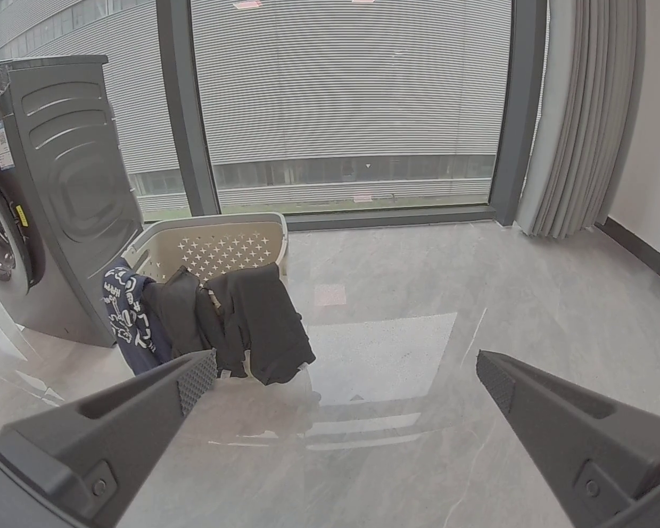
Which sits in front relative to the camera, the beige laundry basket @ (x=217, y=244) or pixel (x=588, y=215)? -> beige laundry basket @ (x=217, y=244)
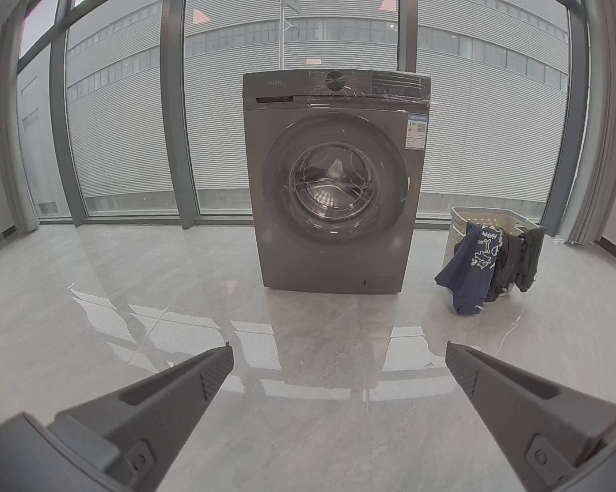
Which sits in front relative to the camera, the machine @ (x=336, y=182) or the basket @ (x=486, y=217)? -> machine
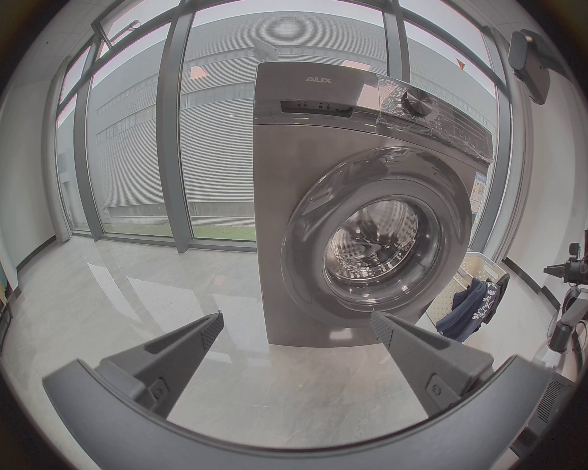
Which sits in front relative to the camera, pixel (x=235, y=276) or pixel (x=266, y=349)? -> pixel (x=266, y=349)
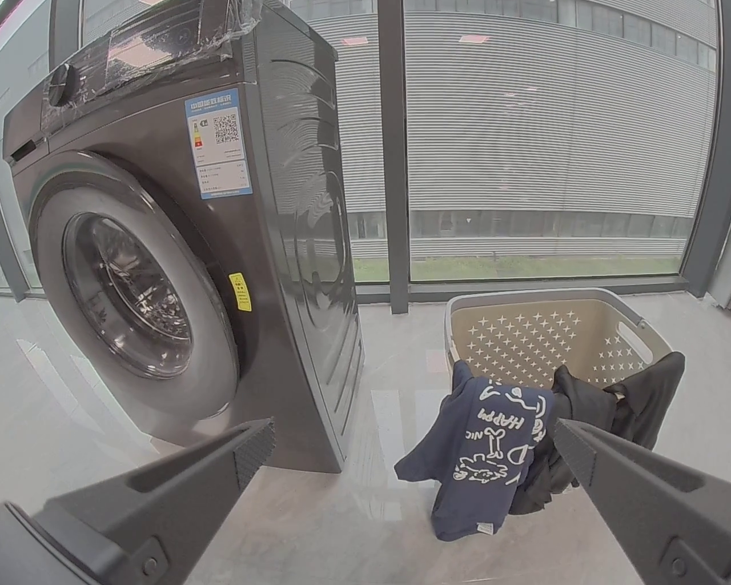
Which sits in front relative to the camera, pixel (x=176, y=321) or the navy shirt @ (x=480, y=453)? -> navy shirt @ (x=480, y=453)
